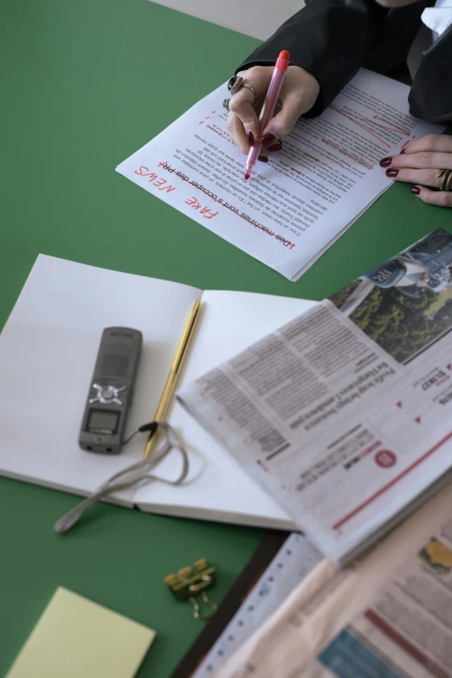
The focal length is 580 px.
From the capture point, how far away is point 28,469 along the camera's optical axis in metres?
0.60

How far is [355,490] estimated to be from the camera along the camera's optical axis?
0.56m

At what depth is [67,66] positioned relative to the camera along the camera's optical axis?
1.00m

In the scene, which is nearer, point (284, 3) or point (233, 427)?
point (233, 427)

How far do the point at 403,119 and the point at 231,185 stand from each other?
362mm

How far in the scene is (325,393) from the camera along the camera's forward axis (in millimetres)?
612

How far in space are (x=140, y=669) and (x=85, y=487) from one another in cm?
18

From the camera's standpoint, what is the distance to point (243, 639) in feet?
1.71

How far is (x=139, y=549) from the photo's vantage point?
58 centimetres

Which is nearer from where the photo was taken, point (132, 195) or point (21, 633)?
point (21, 633)

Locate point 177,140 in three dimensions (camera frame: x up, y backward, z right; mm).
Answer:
(317, -923, -78)

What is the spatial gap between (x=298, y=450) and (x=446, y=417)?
168 millimetres

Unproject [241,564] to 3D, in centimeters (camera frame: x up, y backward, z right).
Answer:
(-23, -58, 2)

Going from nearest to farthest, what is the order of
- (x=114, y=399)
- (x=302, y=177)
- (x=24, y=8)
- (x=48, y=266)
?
(x=114, y=399), (x=48, y=266), (x=302, y=177), (x=24, y=8)

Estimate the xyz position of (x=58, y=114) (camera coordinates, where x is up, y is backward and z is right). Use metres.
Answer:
(0.36, -0.93, -0.27)

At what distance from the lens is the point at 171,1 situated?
1146 millimetres

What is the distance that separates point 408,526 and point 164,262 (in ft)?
1.48

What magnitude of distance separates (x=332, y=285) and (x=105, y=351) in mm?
326

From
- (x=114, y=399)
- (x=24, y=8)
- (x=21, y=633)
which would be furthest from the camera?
(x=24, y=8)

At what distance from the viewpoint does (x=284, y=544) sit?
0.59 m

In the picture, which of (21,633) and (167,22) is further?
(167,22)

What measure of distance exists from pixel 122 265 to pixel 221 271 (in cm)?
13

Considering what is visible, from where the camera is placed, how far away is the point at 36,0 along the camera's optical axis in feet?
3.59
